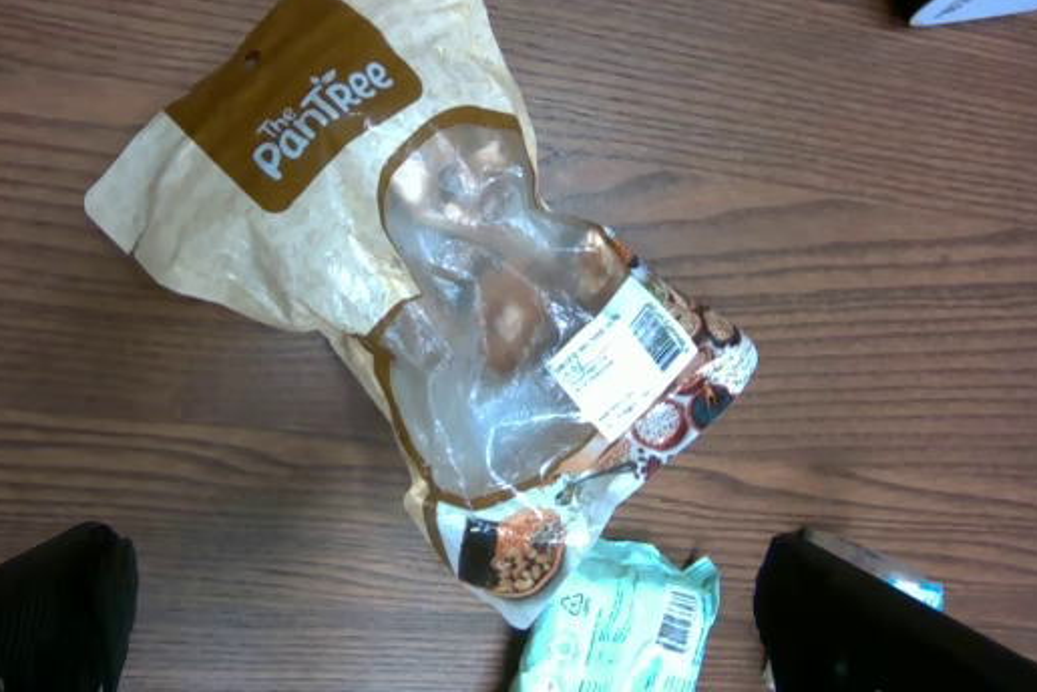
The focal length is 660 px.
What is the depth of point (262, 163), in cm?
20.1
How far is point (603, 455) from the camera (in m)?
0.237
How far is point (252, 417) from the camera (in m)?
0.249
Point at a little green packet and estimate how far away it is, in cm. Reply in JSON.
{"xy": [624, 624], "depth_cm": 25.8}
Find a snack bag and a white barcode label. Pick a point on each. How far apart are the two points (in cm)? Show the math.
Snack bag: pixel (314, 198), depth: about 19.9 cm
White barcode label: pixel (619, 363), depth: about 23.3 cm
Difference across the image: about 11.5 cm
Depth difference = 23.3 - 19.9 = 3.4 cm
Total distance = sqrt(difference across the image^2 + depth difference^2) = sqrt(11.5^2 + 3.4^2) = 12.0 cm
